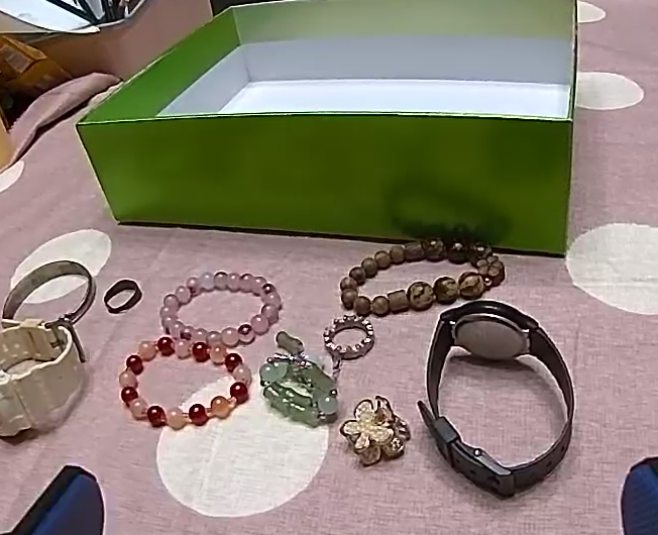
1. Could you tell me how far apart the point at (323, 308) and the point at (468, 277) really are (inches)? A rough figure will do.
Roughly 3 inches.
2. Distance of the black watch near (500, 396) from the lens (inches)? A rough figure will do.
Depth: 9 inches.
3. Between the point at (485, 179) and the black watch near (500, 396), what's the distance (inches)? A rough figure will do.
Around 4 inches, point to point.
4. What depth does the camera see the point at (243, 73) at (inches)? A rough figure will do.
20 inches.
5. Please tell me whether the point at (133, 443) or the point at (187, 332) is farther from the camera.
The point at (187, 332), it's more distant.
